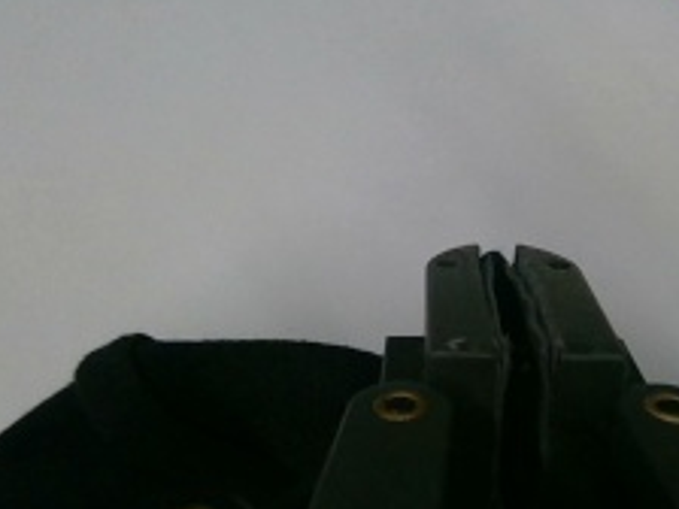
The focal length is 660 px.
Q: How far back from the lens is point (137, 325)?
A. 12 cm
B. 20 cm
C. 4 cm
D. 7 cm
A: B
Q: Which is closer: point (377, 149), point (95, 16)?
A. point (95, 16)
B. point (377, 149)
A: B
Q: Say which is nearer to the lens: point (404, 195) or point (34, 119).
A. point (404, 195)
B. point (34, 119)
A: A
Q: Tell me the distance from the camera to point (19, 310).
A. 11 cm
B. 22 cm
A: B
